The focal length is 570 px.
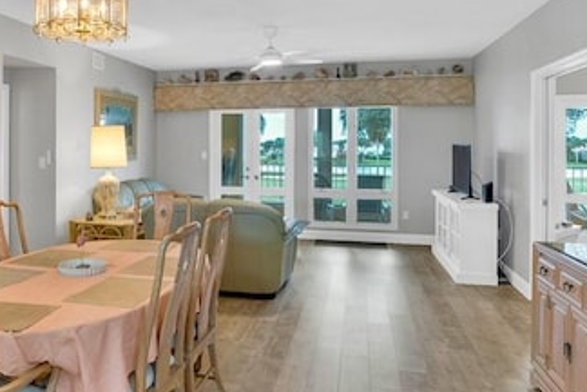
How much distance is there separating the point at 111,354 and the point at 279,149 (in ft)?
21.8

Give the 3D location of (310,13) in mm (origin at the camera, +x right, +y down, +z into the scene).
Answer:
(134, -1601, 4976)

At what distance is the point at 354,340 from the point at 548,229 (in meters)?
2.17

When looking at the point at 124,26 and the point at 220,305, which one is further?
the point at 220,305

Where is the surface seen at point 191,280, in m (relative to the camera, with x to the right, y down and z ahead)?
(-0.46, 0.37, 2.52)

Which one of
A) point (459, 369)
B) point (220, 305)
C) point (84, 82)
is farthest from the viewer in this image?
point (84, 82)

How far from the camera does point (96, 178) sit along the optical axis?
21.5 feet

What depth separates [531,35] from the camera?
210 inches

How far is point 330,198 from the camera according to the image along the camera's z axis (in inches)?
336

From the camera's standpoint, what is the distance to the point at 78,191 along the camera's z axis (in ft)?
19.9

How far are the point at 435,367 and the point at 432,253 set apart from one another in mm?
3976

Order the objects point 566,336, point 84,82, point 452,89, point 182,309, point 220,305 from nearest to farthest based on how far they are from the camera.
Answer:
point 182,309
point 566,336
point 220,305
point 84,82
point 452,89

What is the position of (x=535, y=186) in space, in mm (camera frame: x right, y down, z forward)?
(2022, -112, 5360)

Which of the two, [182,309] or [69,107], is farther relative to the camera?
[69,107]

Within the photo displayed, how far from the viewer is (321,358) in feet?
12.7

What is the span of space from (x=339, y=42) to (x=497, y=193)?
236 centimetres

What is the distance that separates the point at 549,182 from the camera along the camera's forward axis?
5.31 m

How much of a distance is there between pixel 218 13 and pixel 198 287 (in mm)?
2909

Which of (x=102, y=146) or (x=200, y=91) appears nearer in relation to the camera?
(x=102, y=146)

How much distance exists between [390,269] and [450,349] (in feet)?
8.21

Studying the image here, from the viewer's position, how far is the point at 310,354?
391cm

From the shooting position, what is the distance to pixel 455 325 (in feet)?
15.4

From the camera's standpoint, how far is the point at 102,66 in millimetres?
6540
